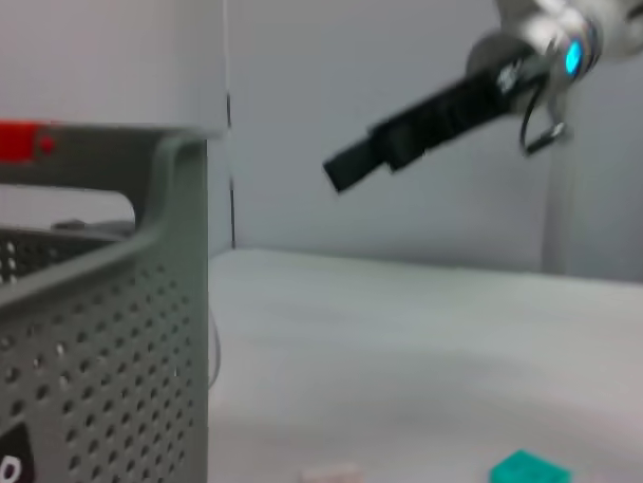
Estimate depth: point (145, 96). 660 millimetres
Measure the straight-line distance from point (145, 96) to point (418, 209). 348 millimetres
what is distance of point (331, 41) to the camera 774 millimetres
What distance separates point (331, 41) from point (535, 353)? 444 millimetres
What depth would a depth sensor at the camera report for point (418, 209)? 797 millimetres
